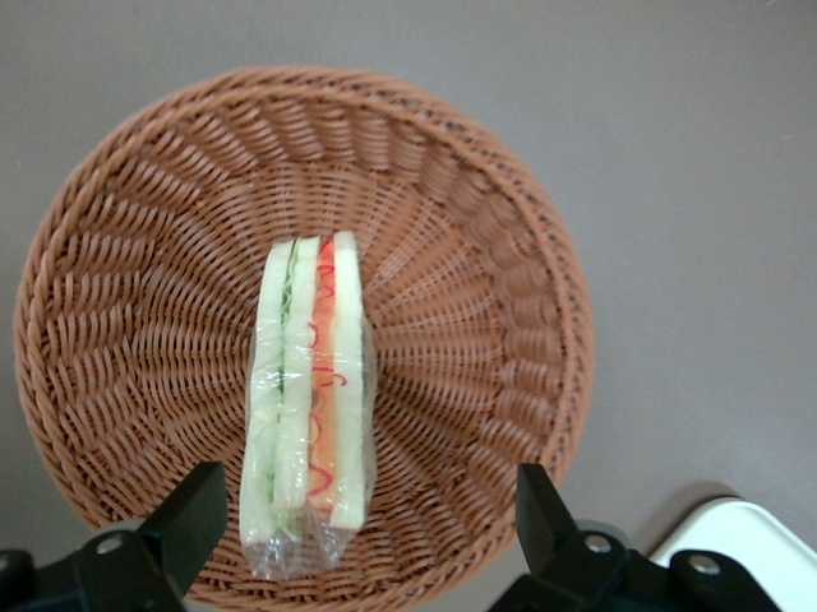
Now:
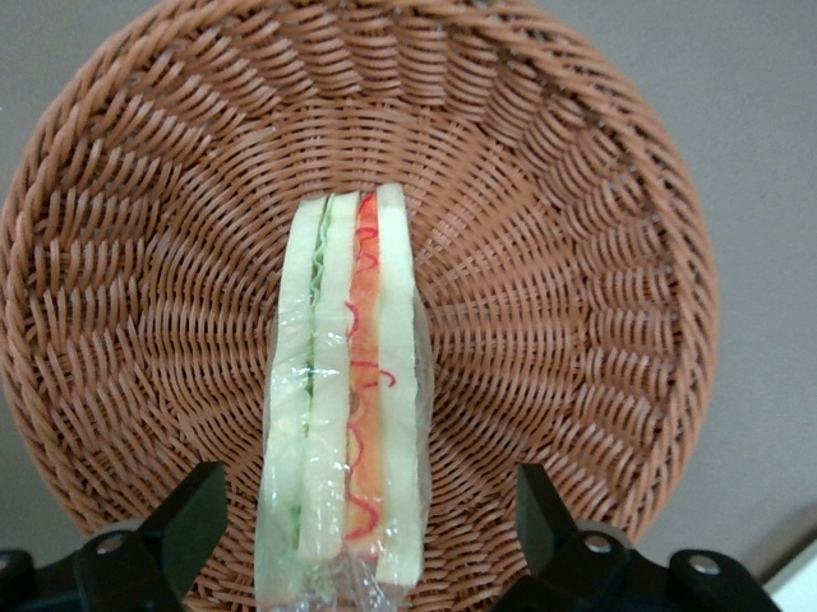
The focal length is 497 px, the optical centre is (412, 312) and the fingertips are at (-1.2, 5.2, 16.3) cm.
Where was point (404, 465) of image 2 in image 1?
[352, 441]
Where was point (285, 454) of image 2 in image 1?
[262, 435]
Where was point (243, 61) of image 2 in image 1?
[229, 136]
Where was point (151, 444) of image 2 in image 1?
[140, 445]
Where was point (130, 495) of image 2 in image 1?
[123, 488]
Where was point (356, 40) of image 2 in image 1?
[319, 122]
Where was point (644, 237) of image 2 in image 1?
[538, 274]
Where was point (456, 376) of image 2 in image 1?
[398, 384]
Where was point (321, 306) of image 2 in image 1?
[289, 326]
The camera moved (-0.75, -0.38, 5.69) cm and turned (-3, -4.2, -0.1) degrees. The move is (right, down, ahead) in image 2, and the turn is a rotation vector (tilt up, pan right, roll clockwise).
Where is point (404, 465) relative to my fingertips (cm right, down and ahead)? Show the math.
In image 1: (352, 441)
Lens distortion: small
Without the rotation = (352, 441) rotated by (3, 4.2, 0.1) degrees = (389, 413)
Parallax in y = 413 − 465 = -52 px
Pixels from centre = 413 − 312 = 101 px
Depth = (focal length × move down − pixels from centre × move ahead) ÷ parallax = (497 × (-0.38) − 101 × 5.69) ÷ (-52) = (-188.86 − 574.69) ÷ (-52) = -763.55 ÷ (-52) = 14.7 cm
Right of the camera = (x − centre x) × depth ÷ focal length = (404 − 412) × 14.7 ÷ 497 = -0.2 cm
Down from the camera = (y − centre y) × depth ÷ focal length = (465 − 312) × 14.7 ÷ 497 = 4.5 cm
From the fingertips = (right, down, depth) − fingertips = (-0.2, 4.5, 14.7) − (-1.2, 5.2, 16.3) = (1.0, -0.7, -1.6) cm
Between the fingers? yes
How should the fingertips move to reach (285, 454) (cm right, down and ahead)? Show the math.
In image 1: (262, 435)
Lens distortion: small
Without the rotation = (262, 435) rotated by (3, 4.2, 0.1) degrees = (302, 405)
Parallax in y = 405 − 454 = -49 px
Pixels from centre = 405 − 312 = 93 px
Depth = (focal length × move down − pixels from centre × move ahead) ÷ parallax = (497 × (-0.38) − 93 × 5.69) ÷ (-49) = (-188.86 − 529.17) ÷ (-49) = -718.03 ÷ (-49) = 14.7 cm
Right of the camera = (x − centre x) × depth ÷ focal length = (285 − 412) × 14.7 ÷ 497 = -3.8 cm
Down from the camera = (y − centre y) × depth ÷ focal length = (454 − 312) × 14.7 ÷ 497 = 4.2 cm
From the fingertips = (right, down, depth) − fingertips = (-3.8, 4.2, 14.7) − (-1.2, 5.2, 16.3) = (-2.6, -1.0, -1.6) cm
Between the fingers? maybe
